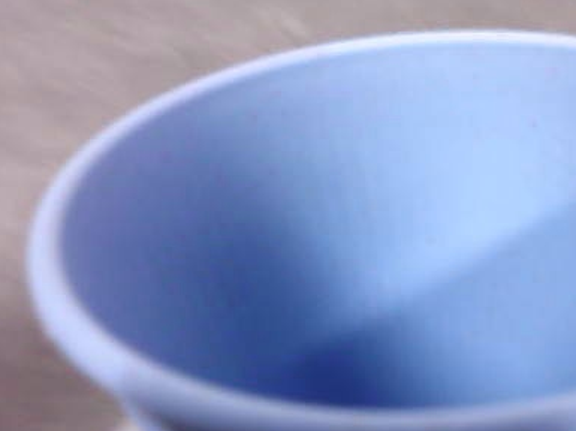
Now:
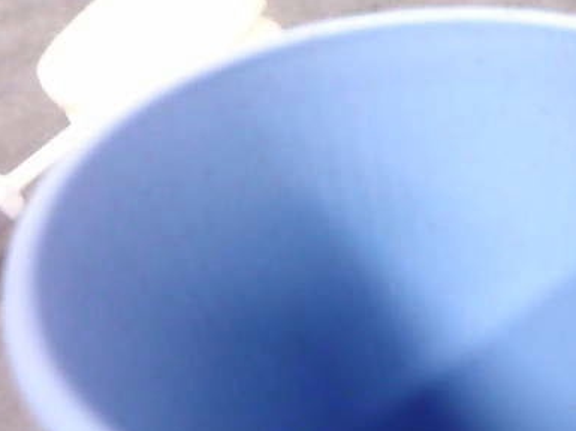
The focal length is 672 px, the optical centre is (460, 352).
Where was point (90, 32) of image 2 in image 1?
hidden
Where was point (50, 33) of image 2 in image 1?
hidden
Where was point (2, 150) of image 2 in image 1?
hidden
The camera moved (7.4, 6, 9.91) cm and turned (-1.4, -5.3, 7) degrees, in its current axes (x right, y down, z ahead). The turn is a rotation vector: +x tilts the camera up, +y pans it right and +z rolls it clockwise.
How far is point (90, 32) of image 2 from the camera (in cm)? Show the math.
Same point in image 1: hidden, so can't triangulate
Estimated depth ≈ 20.6 cm
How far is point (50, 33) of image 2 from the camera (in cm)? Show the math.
Same point in image 1: hidden, so can't triangulate
Estimated depth ≈ 30.1 cm
